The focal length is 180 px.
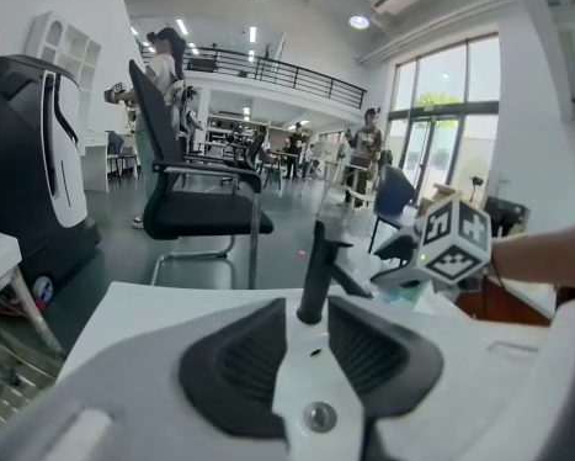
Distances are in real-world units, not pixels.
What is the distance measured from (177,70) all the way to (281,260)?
62.96 inches

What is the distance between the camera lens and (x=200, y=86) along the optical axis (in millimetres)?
3990

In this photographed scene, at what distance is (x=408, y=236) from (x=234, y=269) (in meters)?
1.03

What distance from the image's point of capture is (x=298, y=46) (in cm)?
398.6

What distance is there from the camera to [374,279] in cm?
30.4

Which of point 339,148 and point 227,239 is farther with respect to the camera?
point 339,148

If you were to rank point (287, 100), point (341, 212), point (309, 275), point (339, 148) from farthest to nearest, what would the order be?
1. point (287, 100)
2. point (341, 212)
3. point (339, 148)
4. point (309, 275)

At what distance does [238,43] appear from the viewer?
4.16 metres

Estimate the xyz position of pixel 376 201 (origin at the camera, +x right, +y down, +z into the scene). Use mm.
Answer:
(702, -220, 1364)

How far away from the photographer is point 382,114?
4490mm

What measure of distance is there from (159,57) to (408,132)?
544.4cm

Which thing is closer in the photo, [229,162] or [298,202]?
[229,162]

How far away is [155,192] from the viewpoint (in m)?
0.54

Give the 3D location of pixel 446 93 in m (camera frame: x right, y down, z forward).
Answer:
(3.693, -3.101, 2.729)

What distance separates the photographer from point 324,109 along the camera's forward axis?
4928 mm

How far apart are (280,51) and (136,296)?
650.6 cm

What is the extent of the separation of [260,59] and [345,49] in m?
2.84

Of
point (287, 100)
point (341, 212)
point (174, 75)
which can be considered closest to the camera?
point (174, 75)

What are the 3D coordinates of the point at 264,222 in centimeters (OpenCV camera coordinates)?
(-9.7, -3.3, 77.2)

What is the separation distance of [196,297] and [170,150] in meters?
0.60

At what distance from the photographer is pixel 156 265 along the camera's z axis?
0.95 m

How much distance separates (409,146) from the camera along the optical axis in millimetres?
4085

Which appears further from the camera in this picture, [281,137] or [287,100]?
[281,137]
